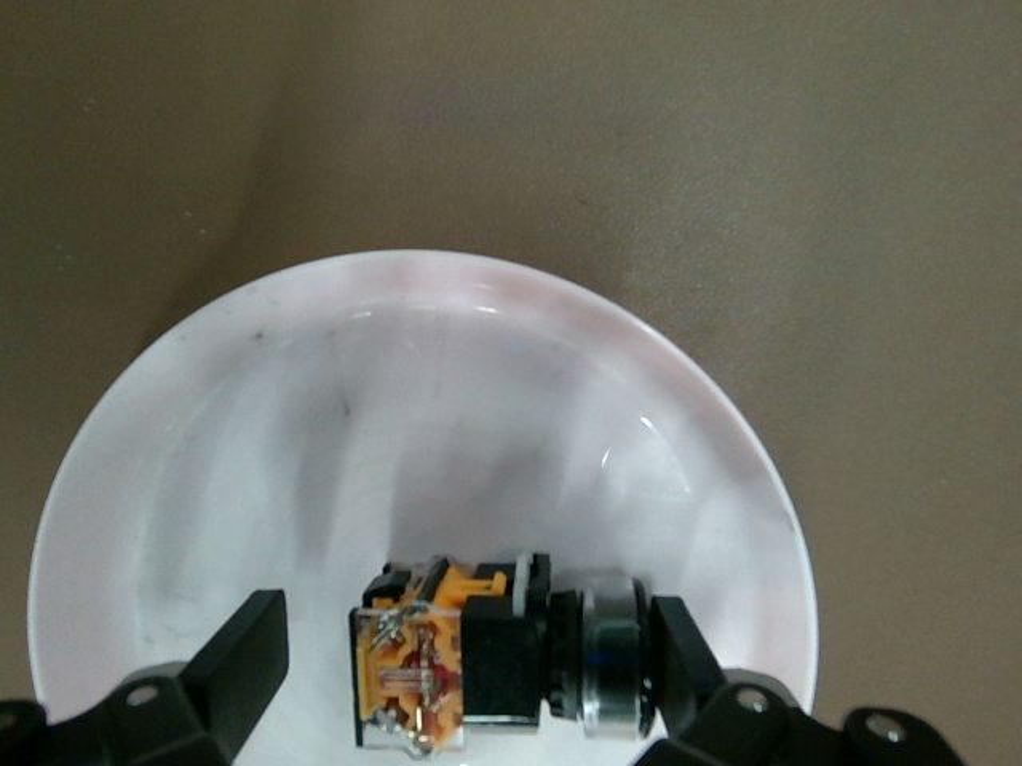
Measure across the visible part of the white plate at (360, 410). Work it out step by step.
True span ≈ 16.9 cm
Opposite edges: (35, 555), (765, 455)
Span in pixels = √((765 − 35)² + (555 − 455)²) = 737 px
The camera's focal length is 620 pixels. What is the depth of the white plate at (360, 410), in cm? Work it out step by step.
Distance from the camera = focal length × true span / span in pixels = 620 × 16.9 / 737 = 14.2 cm
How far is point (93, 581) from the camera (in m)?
0.150
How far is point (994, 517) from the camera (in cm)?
15.0
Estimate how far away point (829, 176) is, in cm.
14.3
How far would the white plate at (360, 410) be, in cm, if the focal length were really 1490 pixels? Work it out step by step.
Distance from the camera = focal length × true span / span in pixels = 1490 × 16.9 / 737 = 34.2 cm
